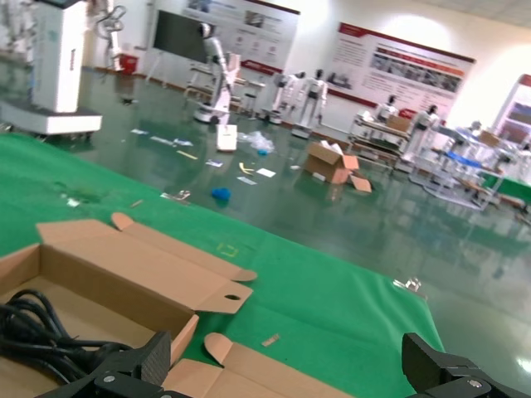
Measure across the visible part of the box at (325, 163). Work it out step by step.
Actual span ≈ 58.7 cm
Opposite edges: (308, 157), (350, 172)
Span in the image = √((350 − 308)² + (172 − 157)²) = 45 px
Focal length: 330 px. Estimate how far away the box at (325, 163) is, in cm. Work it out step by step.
Depth = focal length × actual span ÷ span in the image = 330 × 58.7 ÷ 45 = 430.5 cm
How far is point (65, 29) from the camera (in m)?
2.518
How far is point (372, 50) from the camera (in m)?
6.196
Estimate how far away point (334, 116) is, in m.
6.625
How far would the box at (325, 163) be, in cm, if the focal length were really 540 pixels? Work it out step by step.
Depth = focal length × actual span ÷ span in the image = 540 × 58.7 ÷ 45 = 704.4 cm
